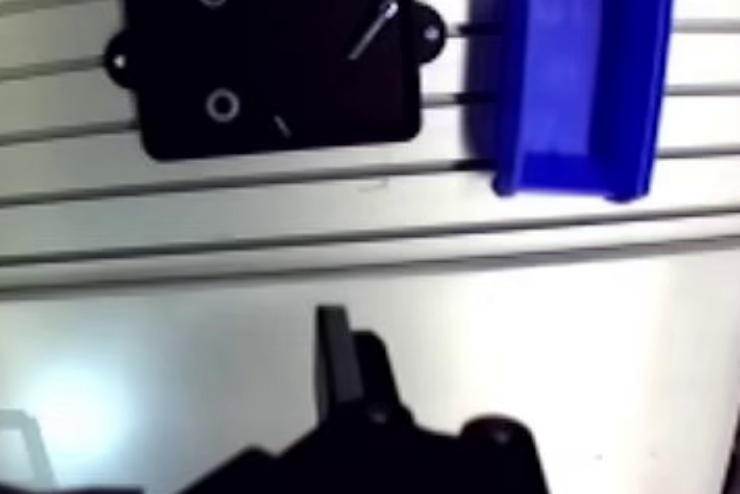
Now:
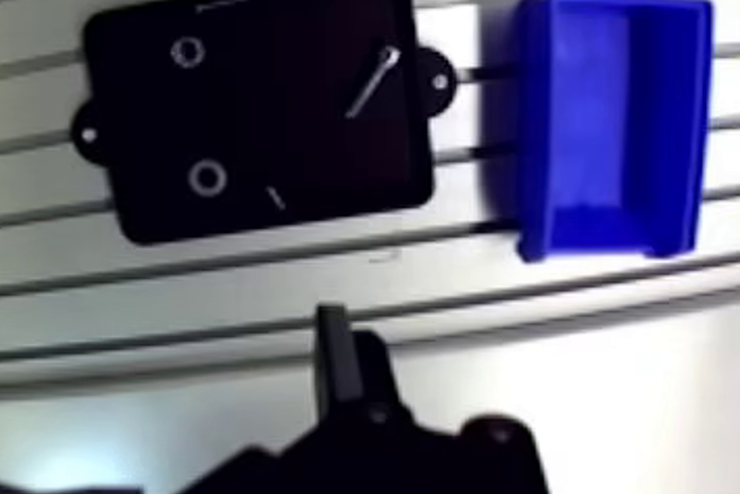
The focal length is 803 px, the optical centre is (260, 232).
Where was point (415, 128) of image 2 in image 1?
[408, 72]
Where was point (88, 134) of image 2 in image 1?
[119, 60]
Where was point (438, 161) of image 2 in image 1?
[426, 103]
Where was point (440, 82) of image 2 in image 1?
[431, 33]
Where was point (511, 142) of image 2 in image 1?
[491, 92]
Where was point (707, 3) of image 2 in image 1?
out of view
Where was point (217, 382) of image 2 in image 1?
[219, 290]
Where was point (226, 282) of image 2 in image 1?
[232, 200]
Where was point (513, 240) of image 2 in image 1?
[489, 178]
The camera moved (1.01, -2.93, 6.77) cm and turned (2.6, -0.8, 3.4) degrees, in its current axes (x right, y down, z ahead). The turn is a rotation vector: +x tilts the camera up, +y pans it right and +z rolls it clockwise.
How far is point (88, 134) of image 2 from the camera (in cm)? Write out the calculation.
In image 1: (119, 60)
Lens distortion: small
Without the rotation = (119, 60) rotated by (-2.6, 0.8, -3.4) degrees = (123, 106)
Disparity in x = 123 - 88 = 35 px
Pixels from centre = 123 - 260 = -137 px
Depth = (focal length * move right - pixels from centre * move ahead) / disparity = (803 * 1.01 - (-137) * 6.77) / 35 = (811.03 - (-927.49)) / 35 = 1738.52 / 35 = 49.7 cm
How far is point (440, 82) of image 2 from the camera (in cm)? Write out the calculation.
In image 1: (431, 33)
Lens distortion: too large to triangulate
Depth by eye: about 47.6 cm
